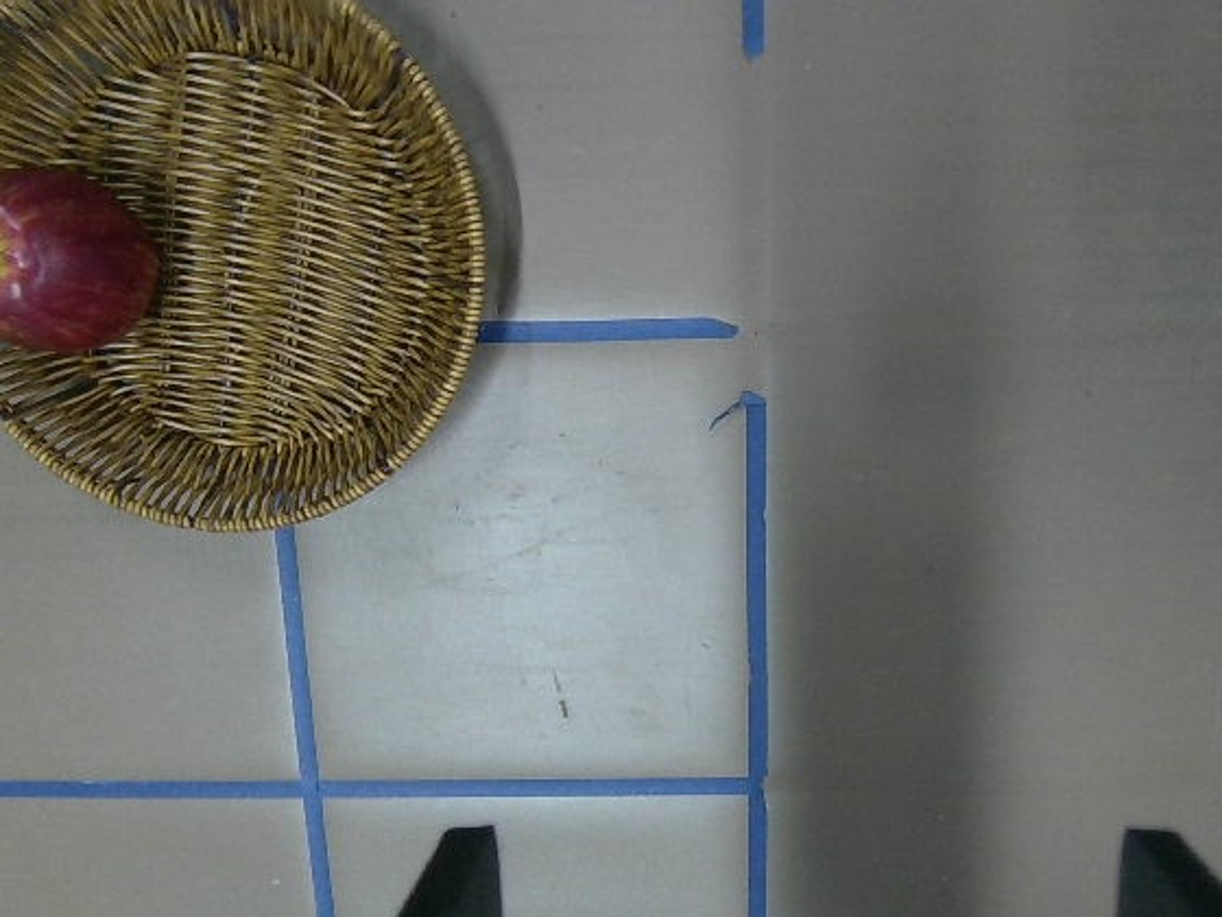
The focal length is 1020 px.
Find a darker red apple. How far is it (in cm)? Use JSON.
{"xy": [79, 263], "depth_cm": 42.0}
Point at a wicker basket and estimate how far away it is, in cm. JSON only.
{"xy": [293, 164], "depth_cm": 46.6}
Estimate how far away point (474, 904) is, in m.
0.132
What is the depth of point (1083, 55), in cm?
45.3
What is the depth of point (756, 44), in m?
0.455
